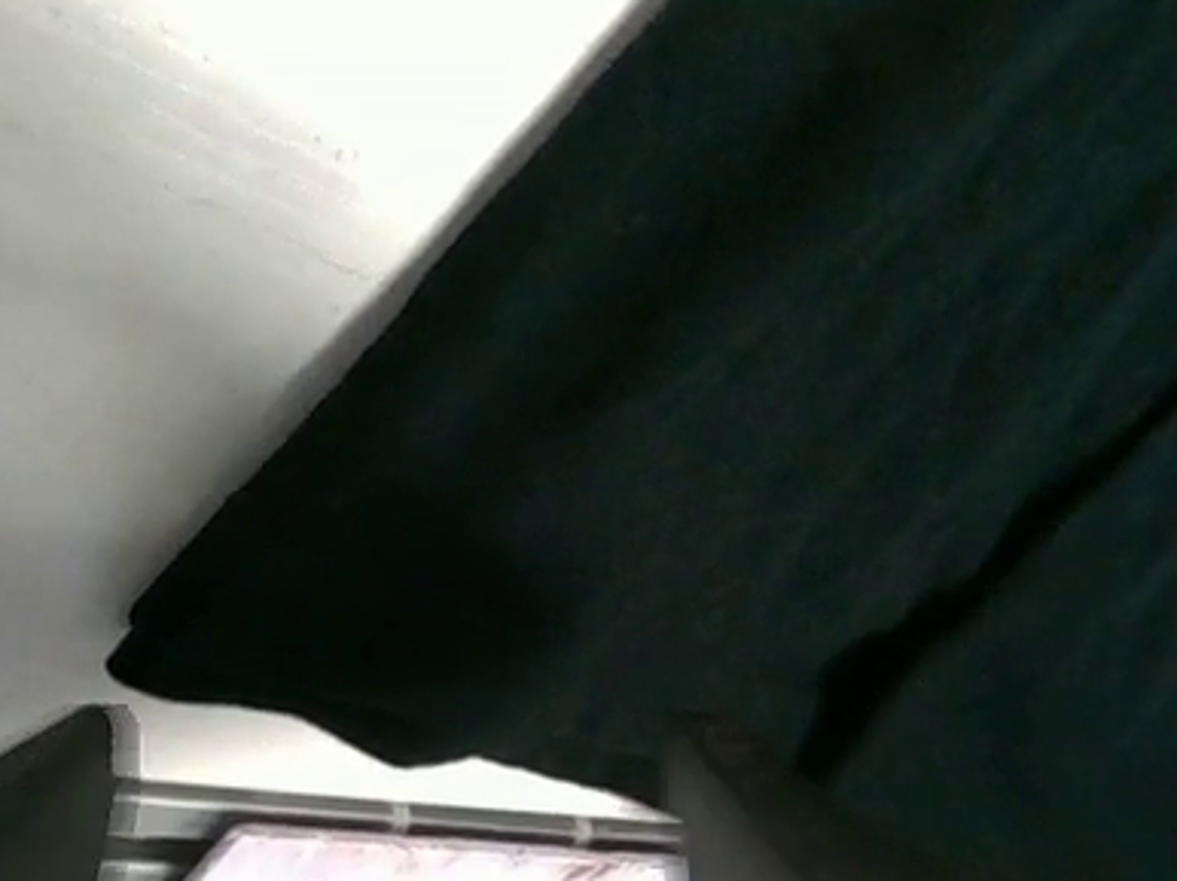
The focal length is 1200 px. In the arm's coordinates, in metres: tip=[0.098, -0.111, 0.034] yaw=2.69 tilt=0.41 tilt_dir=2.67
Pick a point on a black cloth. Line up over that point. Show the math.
Black cloth: at (928, 361)
Going straight down, the gripper lands at: (334, 614)
Offset right in the image: about 0.089 m
Offset up in the image: about 0.016 m
Image right, in the arm's axes = (cos(yaw), sin(yaw)) = (cos(2.69), sin(2.69)) = (-0.900, 0.436)
Image up, in the arm's axes = (-sin(yaw), cos(yaw)) = (-0.436, -0.900)
Move = offset right * image right + offset up * image up = 0.089 * (-0.900, 0.436) + 0.016 * (-0.436, -0.900) = (-0.087, 0.024) m
Goal = tip + move = (0.098, -0.111) + (-0.087, 0.024) = (0.011, -0.087) m
Distance to move = sqrt((-0.087)^2 + 0.024^2) = 0.090 m
Lined up already (within 0.02 m)? 0.090 >= 0.02, so no
